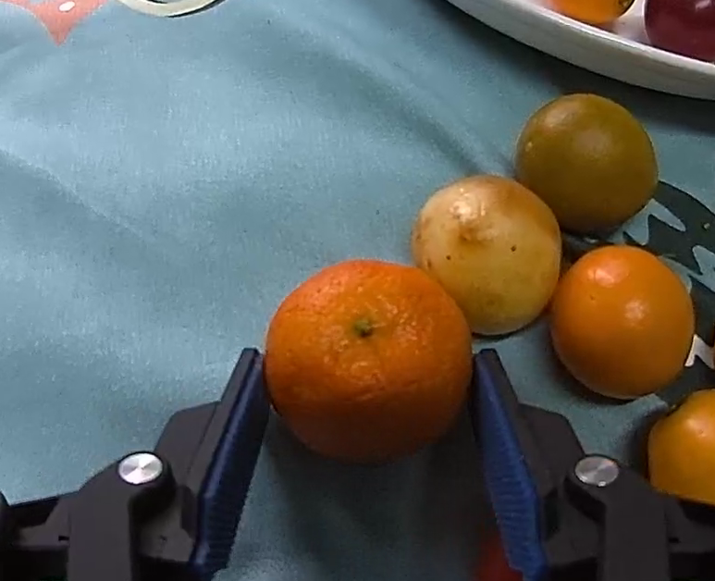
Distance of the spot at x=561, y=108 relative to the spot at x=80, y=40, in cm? 17.9cm
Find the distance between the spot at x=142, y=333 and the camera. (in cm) 13.8cm
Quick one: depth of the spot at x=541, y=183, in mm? 141mm
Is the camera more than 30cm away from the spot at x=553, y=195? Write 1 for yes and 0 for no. 0
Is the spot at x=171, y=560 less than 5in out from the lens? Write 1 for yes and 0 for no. 1
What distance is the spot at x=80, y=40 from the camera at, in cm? 18.8cm
